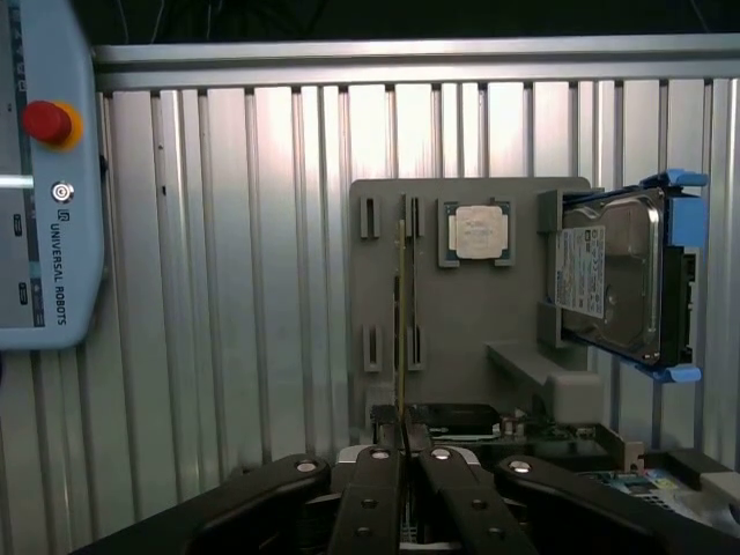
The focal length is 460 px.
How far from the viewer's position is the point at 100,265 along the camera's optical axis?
0.357 metres

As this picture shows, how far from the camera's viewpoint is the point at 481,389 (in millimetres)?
398

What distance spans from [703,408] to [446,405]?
0.249 metres

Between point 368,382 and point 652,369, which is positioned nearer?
point 652,369

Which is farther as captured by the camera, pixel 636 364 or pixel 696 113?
pixel 696 113

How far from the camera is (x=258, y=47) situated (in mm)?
380

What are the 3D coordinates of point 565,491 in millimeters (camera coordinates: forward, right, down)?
(90, 39, 42)

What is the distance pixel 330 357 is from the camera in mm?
400

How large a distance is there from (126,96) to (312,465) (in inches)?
15.56

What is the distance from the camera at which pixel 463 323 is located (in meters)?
0.394

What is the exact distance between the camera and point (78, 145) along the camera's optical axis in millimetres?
346

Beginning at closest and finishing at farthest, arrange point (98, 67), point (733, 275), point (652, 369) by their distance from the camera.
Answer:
point (652, 369) < point (98, 67) < point (733, 275)

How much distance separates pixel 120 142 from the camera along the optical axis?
0.387 metres

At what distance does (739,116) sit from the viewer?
15.62 inches

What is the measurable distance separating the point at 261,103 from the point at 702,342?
447 mm

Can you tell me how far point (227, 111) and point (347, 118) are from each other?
0.337 ft

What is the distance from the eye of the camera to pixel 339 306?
0.398 metres

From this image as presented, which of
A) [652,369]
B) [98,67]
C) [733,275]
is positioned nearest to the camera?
[652,369]

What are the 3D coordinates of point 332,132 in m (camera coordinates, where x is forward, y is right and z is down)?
(0.389, -0.031, -0.129)

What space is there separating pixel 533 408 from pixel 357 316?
0.173 m

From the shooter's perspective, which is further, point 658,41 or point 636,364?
point 658,41

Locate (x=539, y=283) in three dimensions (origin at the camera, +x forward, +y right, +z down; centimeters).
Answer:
(39.3, 14.8, 0.1)

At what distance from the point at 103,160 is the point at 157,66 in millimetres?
92
